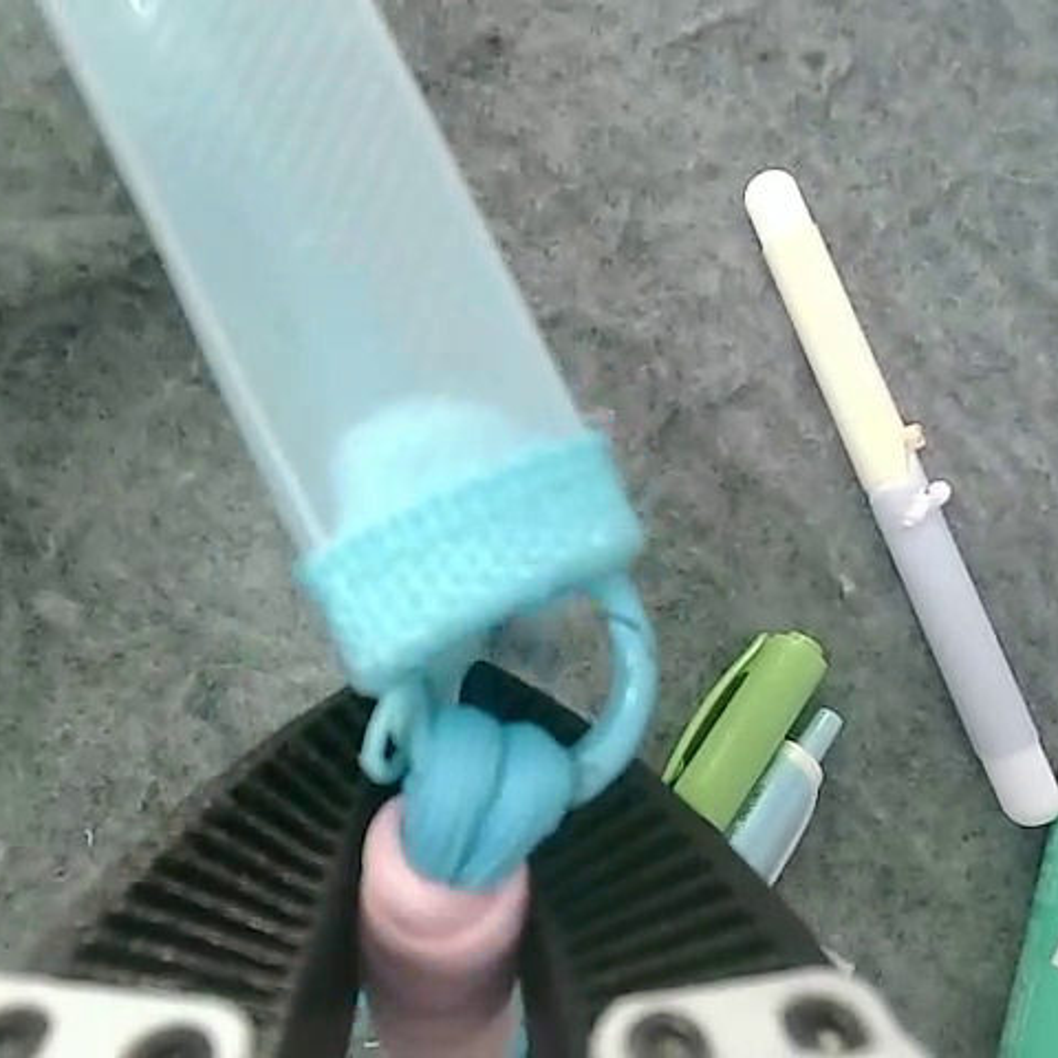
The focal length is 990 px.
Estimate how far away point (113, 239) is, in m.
0.198
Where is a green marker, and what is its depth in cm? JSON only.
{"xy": [750, 710], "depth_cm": 18.7}
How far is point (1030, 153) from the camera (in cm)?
23.3
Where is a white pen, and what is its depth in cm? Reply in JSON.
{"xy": [907, 501], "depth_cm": 20.1}
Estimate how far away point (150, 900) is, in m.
0.087
